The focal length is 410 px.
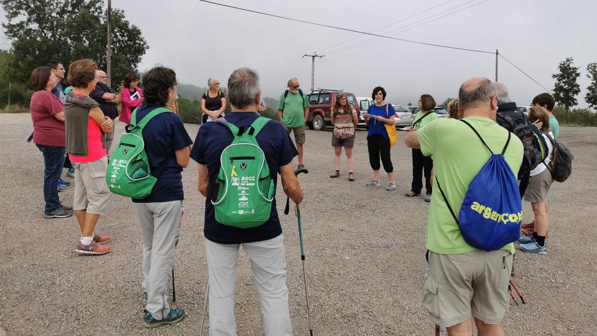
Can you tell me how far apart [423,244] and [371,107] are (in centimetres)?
330

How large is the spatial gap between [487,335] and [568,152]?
300 centimetres

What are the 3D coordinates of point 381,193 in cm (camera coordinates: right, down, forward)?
(149, 46, 729)

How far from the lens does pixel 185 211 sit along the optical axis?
5941mm

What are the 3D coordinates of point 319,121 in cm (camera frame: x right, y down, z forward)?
(99, -221, 1936)

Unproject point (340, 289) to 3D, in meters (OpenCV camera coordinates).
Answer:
(0.38, 1.09, 3.67)

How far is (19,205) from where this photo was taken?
19.4ft

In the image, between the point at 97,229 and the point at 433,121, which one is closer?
the point at 433,121

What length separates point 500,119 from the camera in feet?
11.5

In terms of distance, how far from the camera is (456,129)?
7.11 feet

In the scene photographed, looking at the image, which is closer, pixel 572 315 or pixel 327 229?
pixel 572 315

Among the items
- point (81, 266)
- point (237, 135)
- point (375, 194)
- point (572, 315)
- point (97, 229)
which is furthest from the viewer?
point (375, 194)

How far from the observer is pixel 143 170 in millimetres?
2775

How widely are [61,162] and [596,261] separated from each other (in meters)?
6.52

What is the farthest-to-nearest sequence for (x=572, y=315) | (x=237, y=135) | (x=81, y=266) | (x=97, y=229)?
(x=97, y=229)
(x=81, y=266)
(x=572, y=315)
(x=237, y=135)

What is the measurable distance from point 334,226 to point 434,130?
3281mm

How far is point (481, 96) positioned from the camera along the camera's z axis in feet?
7.38

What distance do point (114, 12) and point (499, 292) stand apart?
47.8 m

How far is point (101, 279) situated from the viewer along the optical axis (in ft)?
12.2

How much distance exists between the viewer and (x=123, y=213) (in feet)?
18.9

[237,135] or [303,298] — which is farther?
[303,298]

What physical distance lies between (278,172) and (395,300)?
1840 millimetres

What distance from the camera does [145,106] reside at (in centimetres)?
290
